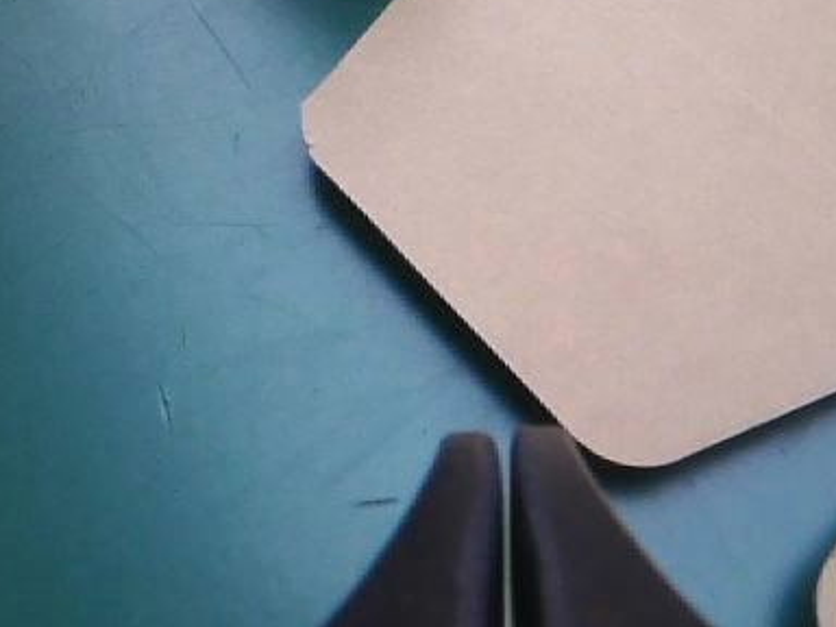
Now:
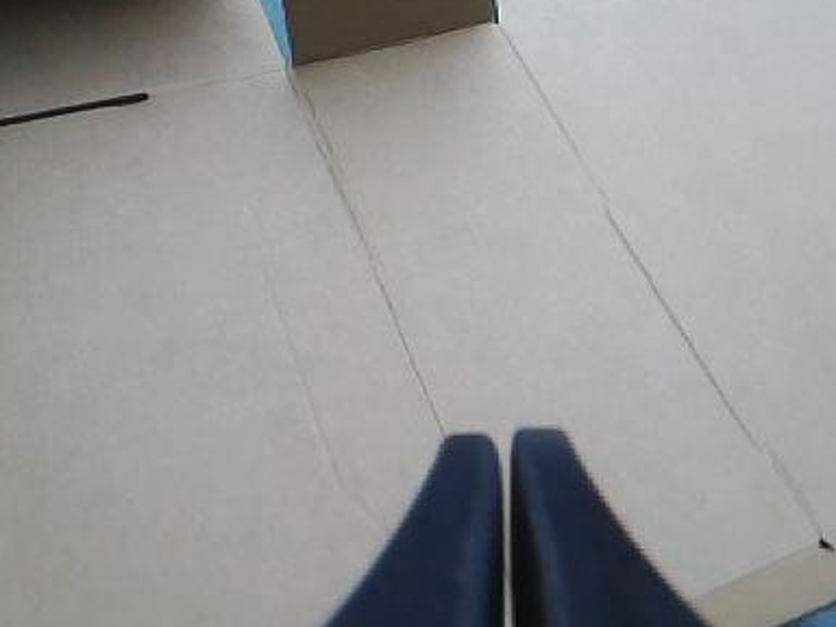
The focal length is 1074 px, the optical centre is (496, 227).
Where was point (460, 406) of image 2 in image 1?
[573, 99]
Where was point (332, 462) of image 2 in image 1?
[406, 159]
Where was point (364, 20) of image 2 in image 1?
out of view
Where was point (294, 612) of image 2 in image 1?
[359, 336]
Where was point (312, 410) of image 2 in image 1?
[381, 95]
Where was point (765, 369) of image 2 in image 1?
out of view
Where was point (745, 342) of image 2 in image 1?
out of view
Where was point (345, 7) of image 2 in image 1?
out of view
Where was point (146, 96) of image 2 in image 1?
out of view
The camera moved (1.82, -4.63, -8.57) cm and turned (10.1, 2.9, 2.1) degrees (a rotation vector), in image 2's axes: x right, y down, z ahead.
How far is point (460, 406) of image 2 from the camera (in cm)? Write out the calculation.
Same point in image 1: (573, 99)
Lens distortion: small
Corrected for the turn = (573, 99) rotated by (-10.1, -2.9, -2.1) degrees = (517, 287)
Parallax in y = 287 − 406 = -119 px
Pixels from centre = 287 − 227 = 60 px
Depth = (focal length × move down − pixels from centre × move ahead) / parallax = (1074 × (-4.63) − 60 × (-8.57)) / (-119) = (-4972.62 − (-514.2)) / (-119) = -4458.42 / (-119) = 37.5 cm
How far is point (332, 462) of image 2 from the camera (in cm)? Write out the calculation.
Same point in image 1: (406, 159)
Lens distortion: small
Corrected for the turn = (406, 159) rotated by (-10.1, -2.9, -2.1) degrees = (351, 353)
Parallax in y = 353 − 462 = -109 px
Pixels from centre = 353 − 227 = 126 px
Depth = (focal length × move down − pixels from centre × move ahead) / parallax = (1074 × (-4.63) − 126 × (-8.57)) / (-109) = (-4972.62 − (-1079.82)) / (-109) = -3892.8 / (-109) = 35.7 cm
